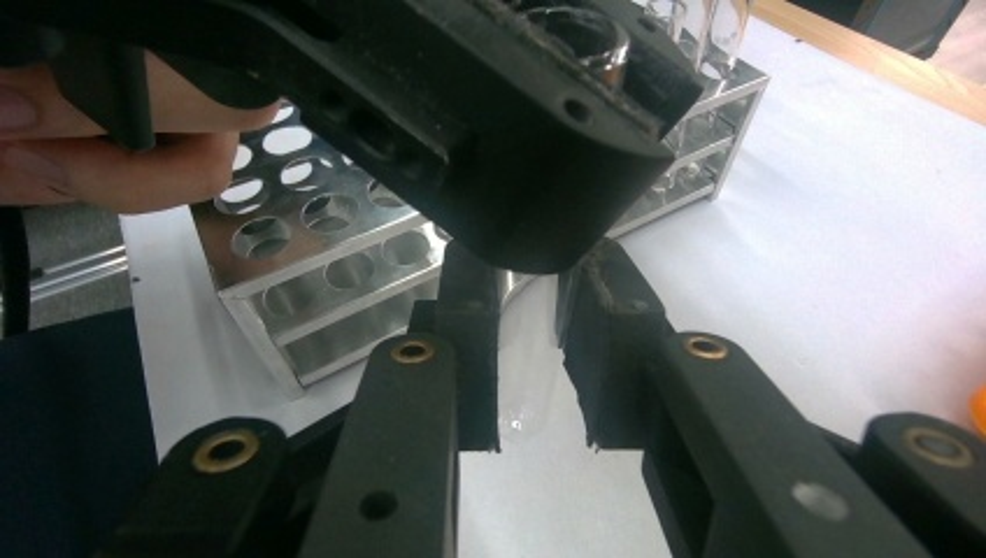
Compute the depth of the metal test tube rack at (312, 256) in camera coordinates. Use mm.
160
